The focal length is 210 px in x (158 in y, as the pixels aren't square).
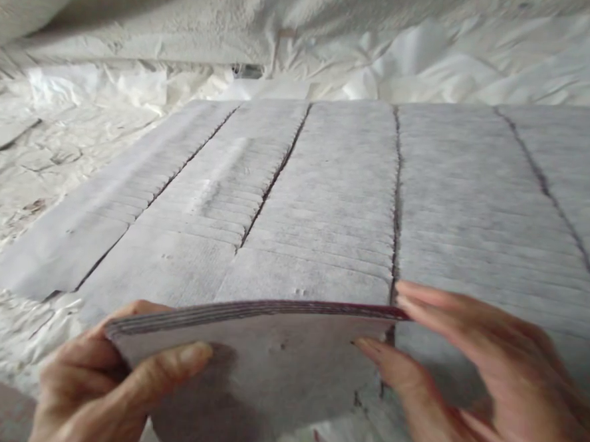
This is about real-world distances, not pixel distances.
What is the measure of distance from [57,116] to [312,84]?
2.546ft

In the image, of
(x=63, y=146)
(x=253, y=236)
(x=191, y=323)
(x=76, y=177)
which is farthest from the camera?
(x=63, y=146)

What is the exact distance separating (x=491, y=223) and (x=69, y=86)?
3.788 ft

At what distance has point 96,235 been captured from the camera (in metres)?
0.24

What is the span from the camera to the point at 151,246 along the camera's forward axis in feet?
0.77

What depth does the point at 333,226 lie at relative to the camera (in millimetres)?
277

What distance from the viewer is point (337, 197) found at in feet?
1.01

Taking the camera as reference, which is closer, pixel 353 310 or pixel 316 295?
pixel 353 310

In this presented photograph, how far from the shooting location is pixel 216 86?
556 mm

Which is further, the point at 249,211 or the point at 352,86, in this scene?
the point at 352,86

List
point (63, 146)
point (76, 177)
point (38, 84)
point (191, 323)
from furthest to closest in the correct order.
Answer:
1. point (38, 84)
2. point (63, 146)
3. point (76, 177)
4. point (191, 323)

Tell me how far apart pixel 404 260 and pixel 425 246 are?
0.110ft

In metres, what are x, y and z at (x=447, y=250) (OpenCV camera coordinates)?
(0.154, 0.041, 0.271)

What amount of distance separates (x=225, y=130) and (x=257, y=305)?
17.47 inches

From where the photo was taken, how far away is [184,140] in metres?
0.38

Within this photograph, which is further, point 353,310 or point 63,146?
point 63,146

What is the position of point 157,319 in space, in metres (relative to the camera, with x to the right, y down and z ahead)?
(-0.070, 0.068, 0.097)

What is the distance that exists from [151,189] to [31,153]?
0.46m

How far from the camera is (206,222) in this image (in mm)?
260

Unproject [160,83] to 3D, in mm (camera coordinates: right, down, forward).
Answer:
(-395, -546, 550)

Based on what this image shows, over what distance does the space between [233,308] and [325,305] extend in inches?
1.87

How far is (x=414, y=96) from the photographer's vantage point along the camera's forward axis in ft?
1.74

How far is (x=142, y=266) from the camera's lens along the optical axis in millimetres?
218
